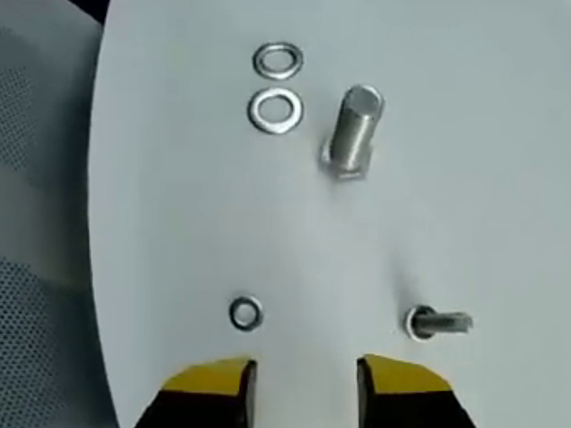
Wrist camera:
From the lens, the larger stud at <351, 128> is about 16 cm away.
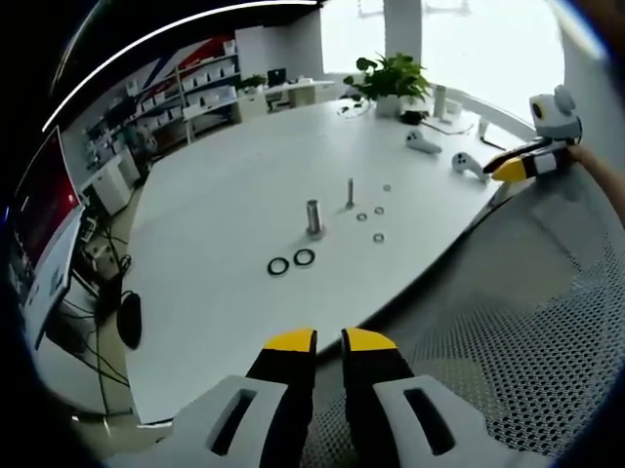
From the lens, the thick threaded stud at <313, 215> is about 33 cm away.
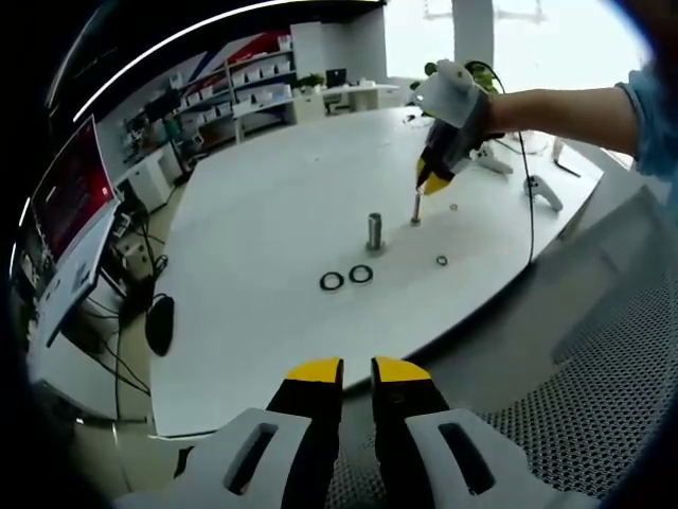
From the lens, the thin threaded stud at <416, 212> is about 39 cm away.
